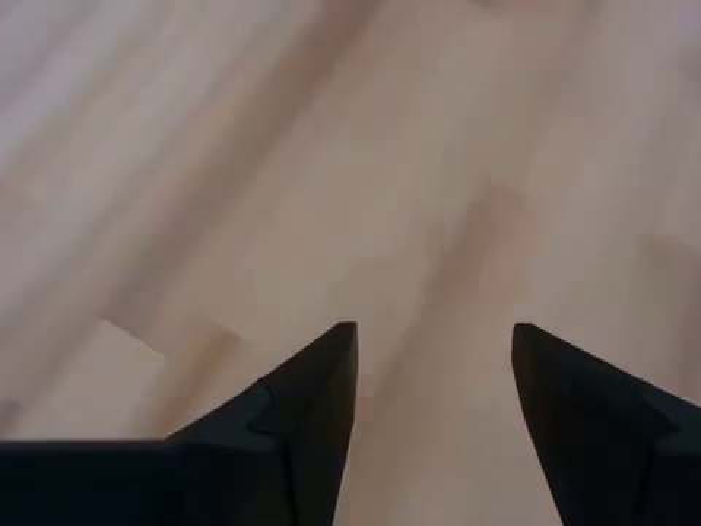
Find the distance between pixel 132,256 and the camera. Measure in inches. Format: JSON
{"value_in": 10.0}
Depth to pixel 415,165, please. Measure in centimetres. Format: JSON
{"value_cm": 26.2}
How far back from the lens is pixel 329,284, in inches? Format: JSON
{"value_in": 9.7}
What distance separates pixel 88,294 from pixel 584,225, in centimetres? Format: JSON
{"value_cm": 26.1}
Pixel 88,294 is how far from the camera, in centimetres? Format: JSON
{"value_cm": 25.1}
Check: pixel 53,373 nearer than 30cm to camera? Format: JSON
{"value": true}
